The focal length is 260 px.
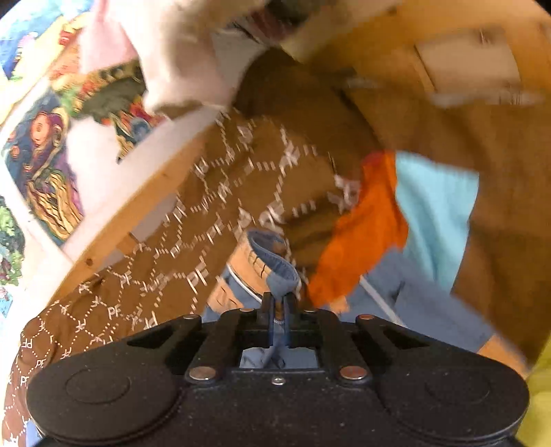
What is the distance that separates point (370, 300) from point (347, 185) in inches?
3.49

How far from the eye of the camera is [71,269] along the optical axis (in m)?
0.488

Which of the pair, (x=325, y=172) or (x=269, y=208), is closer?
(x=325, y=172)

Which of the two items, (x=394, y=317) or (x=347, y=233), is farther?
(x=347, y=233)

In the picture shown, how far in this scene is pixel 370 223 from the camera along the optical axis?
183mm

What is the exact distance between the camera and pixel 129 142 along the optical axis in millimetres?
515

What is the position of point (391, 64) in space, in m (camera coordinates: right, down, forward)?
(0.158, -0.245, 0.278)

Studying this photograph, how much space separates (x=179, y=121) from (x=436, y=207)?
23.16 inches

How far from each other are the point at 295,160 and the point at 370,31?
23.9cm

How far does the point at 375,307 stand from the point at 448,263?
0.055 meters

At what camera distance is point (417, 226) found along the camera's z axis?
0.455 feet

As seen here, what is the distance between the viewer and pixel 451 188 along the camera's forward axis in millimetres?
119

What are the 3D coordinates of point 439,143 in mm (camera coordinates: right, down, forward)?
(107, -63, 141)

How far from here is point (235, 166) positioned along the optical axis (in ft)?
1.181

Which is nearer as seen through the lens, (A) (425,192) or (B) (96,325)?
(A) (425,192)

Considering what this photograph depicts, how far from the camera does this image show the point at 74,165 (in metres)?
0.477

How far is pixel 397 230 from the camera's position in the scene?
16.3 cm

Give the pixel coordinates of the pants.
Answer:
(271, 268)
